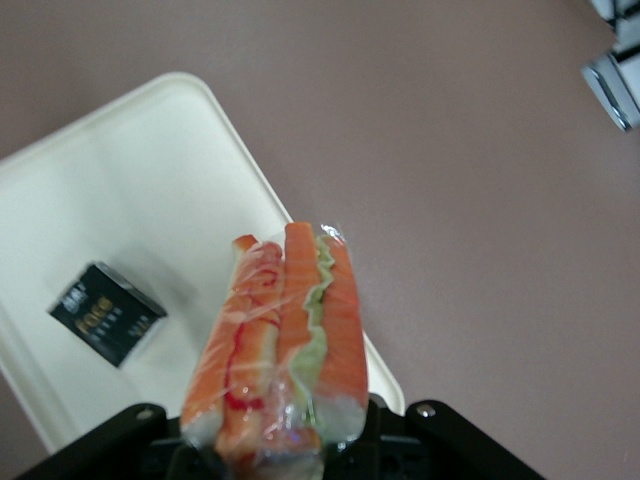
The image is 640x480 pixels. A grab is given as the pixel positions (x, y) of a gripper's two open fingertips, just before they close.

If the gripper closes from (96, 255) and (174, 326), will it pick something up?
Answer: Yes

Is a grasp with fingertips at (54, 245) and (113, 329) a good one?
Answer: No

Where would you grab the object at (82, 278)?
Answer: [[82, 353], [151, 274]]

